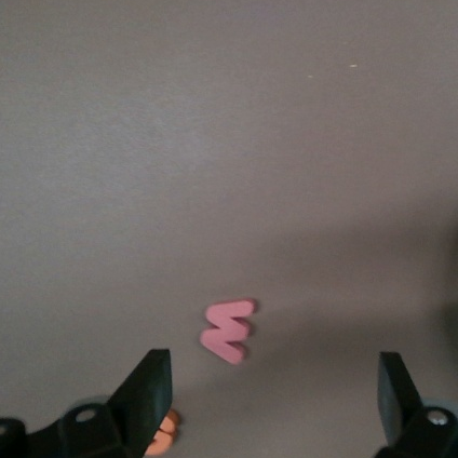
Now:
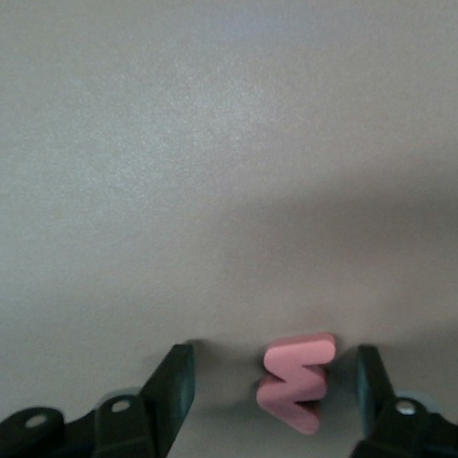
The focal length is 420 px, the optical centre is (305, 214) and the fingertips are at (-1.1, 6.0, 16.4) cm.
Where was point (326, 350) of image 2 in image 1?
[247, 308]
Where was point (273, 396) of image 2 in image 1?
[211, 338]
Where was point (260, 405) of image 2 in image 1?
[203, 344]
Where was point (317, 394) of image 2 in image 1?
[240, 337]
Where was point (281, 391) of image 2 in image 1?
[216, 335]
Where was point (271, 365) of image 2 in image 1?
[210, 317]
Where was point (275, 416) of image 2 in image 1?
[213, 351]
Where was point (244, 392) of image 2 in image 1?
[192, 336]
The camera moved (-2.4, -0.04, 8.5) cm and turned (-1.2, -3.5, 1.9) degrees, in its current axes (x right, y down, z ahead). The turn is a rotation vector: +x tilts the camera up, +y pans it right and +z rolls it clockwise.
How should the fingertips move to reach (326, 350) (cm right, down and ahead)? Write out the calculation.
Same point in image 1: (247, 308)
Lens distortion: small
Without the rotation = (247, 308) rotated by (1.2, 3.5, -1.9) degrees = (276, 300)
Shift in x = 276 - 326 = -50 px
Pixels from centre = 276 - 305 = -29 px
Depth = (focal length × move right - pixels from centre × move ahead) / shift = (420 × (-2.4) - (-29) × 8.5) / (-50) = (-1008 - (-246.5)) / (-50) = -761.5 / (-50) = 15.2 cm
Right of the camera = (x - centre x) × depth / focal length = (326 - 305) × 15.2 / 420 = 0.8 cm
Down from the camera = (y - centre y) × depth / focal length = (350 - 214) × 15.2 / 420 = 4.9 cm
Offset = (right, down, depth) - fingertips = (0.8, 4.9, 15.2) - (-1.1, 6.0, 16.4) = (1.9, -1.1, -1.2) cm
If I closed now, would that point be between the fingertips? maybe
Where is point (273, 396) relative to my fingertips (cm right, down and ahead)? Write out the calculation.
Same point in image 1: (211, 338)
Lens distortion: small
Without the rotation = (211, 338) rotated by (1.2, 3.5, -1.9) degrees = (242, 330)
Shift in y = 330 - 396 = -66 px
Pixels from centre = 330 - 214 = 116 px
Depth = (focal length × move down - pixels from centre × move ahead) / shift = (420 × (-0.04) - 116 × 8.5) / (-66) = (-16.8 - 986) / (-66) = -1002.8 / (-66) = 15.2 cm
Right of the camera = (x - centre x) × depth / focal length = (273 - 305) × 15.2 / 420 = -1.2 cm
Down from the camera = (y - centre y) × depth / focal length = (396 - 214) × 15.2 / 420 = 6.6 cm
Offset = (right, down, depth) - fingertips = (-1.2, 6.6, 15.2) - (-1.1, 6.0, 16.4) = (-0.1, 0.6, -1.2) cm
If I closed now, would that point be between the fingertips? yes
